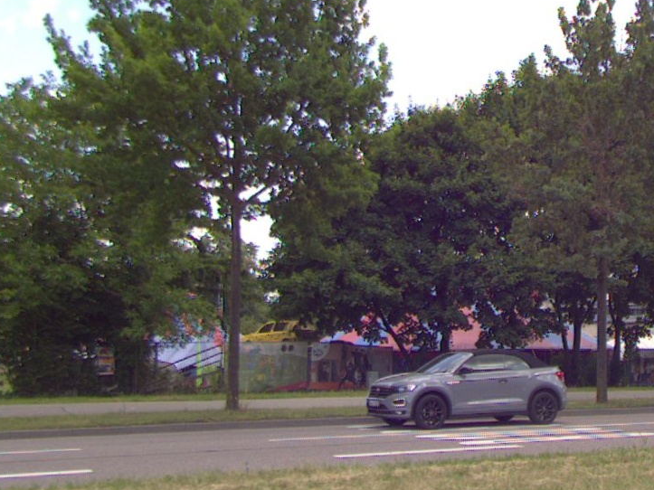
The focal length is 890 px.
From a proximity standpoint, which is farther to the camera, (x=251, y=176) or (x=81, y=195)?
(x=81, y=195)

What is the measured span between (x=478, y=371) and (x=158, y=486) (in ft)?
35.5

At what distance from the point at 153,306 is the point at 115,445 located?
50.7ft

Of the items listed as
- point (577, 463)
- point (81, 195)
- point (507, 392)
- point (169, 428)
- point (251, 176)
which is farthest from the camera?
point (81, 195)

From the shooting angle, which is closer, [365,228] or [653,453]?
[653,453]

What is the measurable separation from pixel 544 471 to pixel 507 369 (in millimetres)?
9821

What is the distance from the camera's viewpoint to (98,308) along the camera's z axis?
30756 millimetres

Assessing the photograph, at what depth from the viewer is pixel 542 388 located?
1783cm

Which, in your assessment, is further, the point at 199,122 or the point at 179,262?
the point at 179,262

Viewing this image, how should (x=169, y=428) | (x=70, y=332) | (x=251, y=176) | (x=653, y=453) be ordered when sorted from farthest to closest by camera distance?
(x=70, y=332)
(x=251, y=176)
(x=169, y=428)
(x=653, y=453)

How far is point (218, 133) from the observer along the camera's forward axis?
18.9m

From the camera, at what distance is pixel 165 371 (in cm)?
3116

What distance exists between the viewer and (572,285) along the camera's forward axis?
34330mm

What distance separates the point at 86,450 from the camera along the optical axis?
41.3ft

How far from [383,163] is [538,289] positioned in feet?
24.5

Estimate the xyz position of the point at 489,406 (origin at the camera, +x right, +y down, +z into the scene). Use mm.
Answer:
(3231, 3085, 17347)

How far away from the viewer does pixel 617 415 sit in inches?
696

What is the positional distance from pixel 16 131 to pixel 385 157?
13.2 m

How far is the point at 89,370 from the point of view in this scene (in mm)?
29774

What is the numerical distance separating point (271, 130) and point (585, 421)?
7987 millimetres

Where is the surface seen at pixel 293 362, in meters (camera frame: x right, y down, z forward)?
(-1.19, 4.29, 34.09)

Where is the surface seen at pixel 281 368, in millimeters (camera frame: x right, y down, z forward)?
(-1640, 4447, 33835)

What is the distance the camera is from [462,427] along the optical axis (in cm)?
1535
